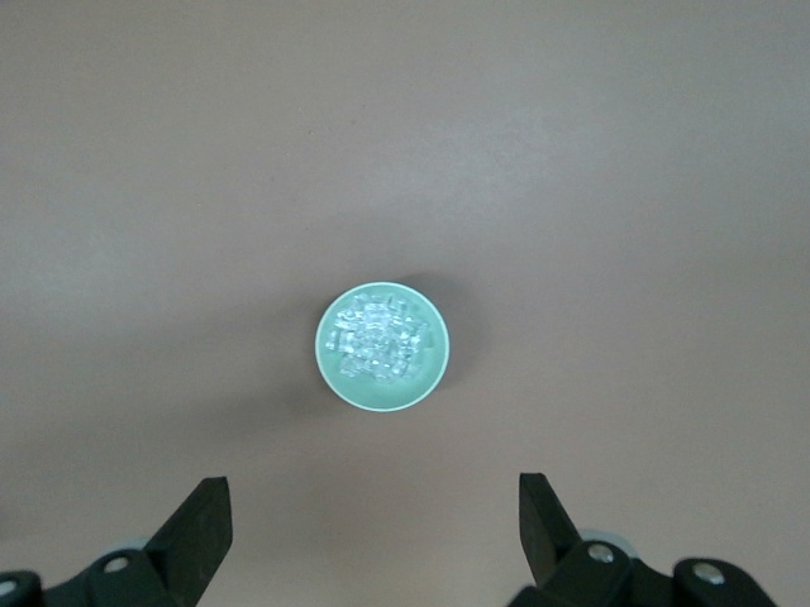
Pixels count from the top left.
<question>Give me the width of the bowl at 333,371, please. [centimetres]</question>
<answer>13.6</answer>
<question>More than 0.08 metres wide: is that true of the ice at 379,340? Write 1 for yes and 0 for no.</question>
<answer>1</answer>
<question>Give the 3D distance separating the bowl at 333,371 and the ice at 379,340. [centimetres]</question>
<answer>5.7</answer>
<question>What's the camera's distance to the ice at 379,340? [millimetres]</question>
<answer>520</answer>
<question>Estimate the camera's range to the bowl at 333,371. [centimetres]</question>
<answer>51.4</answer>
